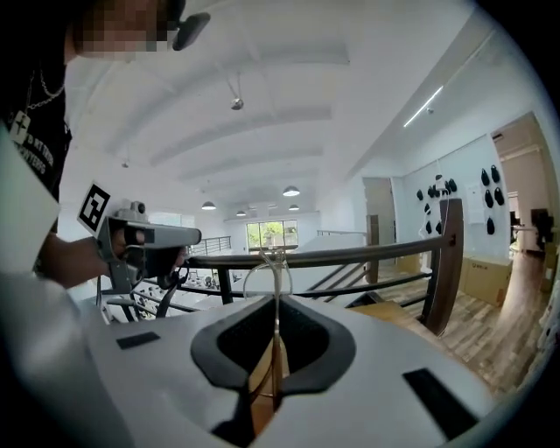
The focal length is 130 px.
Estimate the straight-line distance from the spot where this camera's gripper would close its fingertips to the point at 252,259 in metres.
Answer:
0.615

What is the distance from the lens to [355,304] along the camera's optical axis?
187.0 cm

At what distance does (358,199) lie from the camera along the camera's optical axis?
287.3 centimetres

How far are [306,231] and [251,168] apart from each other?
361.1cm

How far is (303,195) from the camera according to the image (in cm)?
598.2

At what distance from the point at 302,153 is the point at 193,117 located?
10.238 feet

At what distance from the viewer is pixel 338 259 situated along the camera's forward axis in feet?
2.044

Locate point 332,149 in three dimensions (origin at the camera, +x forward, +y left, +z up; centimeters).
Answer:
(289.3, -128.2, 197.8)

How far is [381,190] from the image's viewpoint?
2.860 m

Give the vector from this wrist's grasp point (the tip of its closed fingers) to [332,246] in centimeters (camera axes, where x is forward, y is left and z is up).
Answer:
(195.6, -84.3, -24.3)

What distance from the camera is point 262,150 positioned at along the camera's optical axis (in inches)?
140.68

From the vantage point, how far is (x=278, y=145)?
339.6 cm

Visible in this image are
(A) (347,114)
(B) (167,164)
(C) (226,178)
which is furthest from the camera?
(C) (226,178)

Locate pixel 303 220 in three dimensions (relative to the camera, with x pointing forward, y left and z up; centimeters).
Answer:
(608.4, -104.5, 33.7)

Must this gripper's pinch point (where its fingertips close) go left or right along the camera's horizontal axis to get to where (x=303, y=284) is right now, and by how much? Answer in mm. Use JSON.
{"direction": "right", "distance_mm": 385}

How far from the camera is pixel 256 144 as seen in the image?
3266 millimetres

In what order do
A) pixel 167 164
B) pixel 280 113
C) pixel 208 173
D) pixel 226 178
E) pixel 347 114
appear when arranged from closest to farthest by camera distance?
1. pixel 347 114
2. pixel 280 113
3. pixel 167 164
4. pixel 208 173
5. pixel 226 178

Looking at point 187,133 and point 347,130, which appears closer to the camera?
point 347,130

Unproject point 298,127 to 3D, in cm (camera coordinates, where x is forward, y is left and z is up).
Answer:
(274.9, -44.0, 246.5)

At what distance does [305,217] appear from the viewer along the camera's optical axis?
6.076 m

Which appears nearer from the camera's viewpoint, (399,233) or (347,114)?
(347,114)

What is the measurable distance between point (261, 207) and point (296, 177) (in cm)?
205.6

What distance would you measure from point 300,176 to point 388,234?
3.950m

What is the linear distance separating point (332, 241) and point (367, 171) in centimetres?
224.3

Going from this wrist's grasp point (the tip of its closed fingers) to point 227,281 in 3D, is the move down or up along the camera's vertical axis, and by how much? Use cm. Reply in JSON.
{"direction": "down", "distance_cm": 27.0}

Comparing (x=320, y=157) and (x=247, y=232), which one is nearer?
(x=320, y=157)

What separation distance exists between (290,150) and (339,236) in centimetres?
302.6
